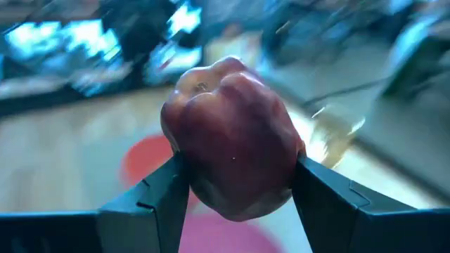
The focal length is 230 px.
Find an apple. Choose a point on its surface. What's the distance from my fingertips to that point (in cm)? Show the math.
Where the fingertips would meet: pixel (246, 165), depth ~ 10.9 cm
Apple: pixel (230, 147), depth ~ 8.4 cm
Ahead = object depth - fingertip depth = 8.4 - 10.9 = -2.5 cm
Right of the fingertips ~ -0.8 cm
Down from the fingertips ~ -1.1 cm
Total distance = sqrt(ahead**2 + right**2 + down**2) = sqrt((-2.5)**2 + (-0.8)**2 + (-1.1)**2) = 2.8 cm
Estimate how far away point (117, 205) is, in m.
0.060
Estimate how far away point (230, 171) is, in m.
0.086
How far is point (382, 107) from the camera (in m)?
2.331
